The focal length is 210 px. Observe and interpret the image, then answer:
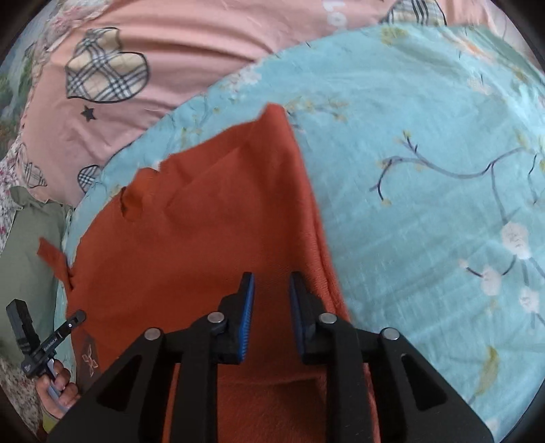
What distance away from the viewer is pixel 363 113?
0.480 feet

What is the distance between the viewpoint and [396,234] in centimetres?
10.6

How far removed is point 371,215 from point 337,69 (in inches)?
7.48

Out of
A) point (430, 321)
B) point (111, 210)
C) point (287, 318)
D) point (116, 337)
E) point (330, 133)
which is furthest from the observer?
point (111, 210)

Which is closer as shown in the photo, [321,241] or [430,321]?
[430,321]

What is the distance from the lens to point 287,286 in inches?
4.97

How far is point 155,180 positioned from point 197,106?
0.147 meters

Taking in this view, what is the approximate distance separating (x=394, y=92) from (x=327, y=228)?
5.73 inches

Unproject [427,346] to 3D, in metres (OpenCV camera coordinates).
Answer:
(0.078, 0.061, 0.071)

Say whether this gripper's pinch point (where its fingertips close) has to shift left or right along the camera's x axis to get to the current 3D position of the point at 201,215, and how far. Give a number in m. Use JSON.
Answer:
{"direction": "left", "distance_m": 0.063}

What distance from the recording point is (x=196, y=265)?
167mm

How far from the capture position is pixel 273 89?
0.727 ft

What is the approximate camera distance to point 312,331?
2.93 inches

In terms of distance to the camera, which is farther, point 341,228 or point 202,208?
point 202,208

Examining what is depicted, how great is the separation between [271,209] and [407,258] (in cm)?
9.4

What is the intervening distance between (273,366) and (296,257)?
69 mm

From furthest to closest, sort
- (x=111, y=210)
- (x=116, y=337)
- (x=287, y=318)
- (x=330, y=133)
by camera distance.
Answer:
(x=111, y=210)
(x=116, y=337)
(x=330, y=133)
(x=287, y=318)

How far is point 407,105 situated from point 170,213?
0.814ft

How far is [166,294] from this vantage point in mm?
171

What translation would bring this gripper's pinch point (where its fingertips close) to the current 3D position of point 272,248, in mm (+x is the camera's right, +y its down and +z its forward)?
(0, -21, 11)

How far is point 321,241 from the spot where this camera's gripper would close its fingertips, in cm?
4.0

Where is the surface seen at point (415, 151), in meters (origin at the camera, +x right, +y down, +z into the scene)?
(0.101, -0.051, 0.115)

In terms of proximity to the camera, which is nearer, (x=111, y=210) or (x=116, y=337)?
(x=116, y=337)

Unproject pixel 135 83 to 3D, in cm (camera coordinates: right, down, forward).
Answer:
(-22.8, -23.8, 23.7)

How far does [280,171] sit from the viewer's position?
144mm

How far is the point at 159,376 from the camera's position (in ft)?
0.170

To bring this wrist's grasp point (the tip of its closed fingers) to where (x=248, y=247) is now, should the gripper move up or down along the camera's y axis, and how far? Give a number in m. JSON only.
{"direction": "up", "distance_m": 0.021}
